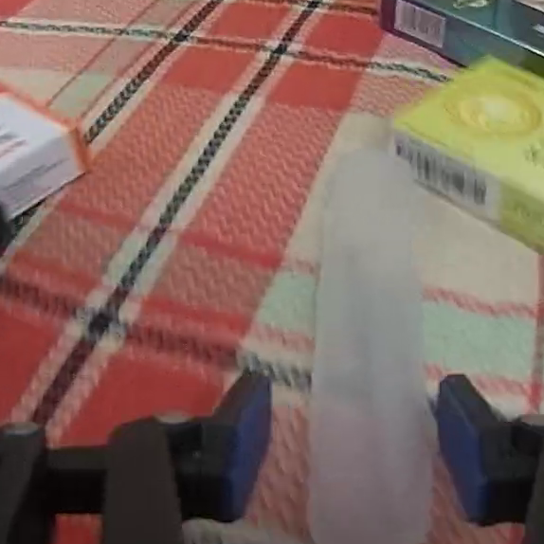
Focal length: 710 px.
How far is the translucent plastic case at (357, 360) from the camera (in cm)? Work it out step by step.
Physical size ≈ 2.5 cm
Edge pixels: (314, 360), (422, 360)
Size in pixels = 422 - 314 = 108 px
Distance = focal length · physical size / size in pixels = 710 · 2.5 / 108 = 16.4 cm
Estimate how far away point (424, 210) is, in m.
0.23
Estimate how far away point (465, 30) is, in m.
0.30
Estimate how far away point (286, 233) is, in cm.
22.3
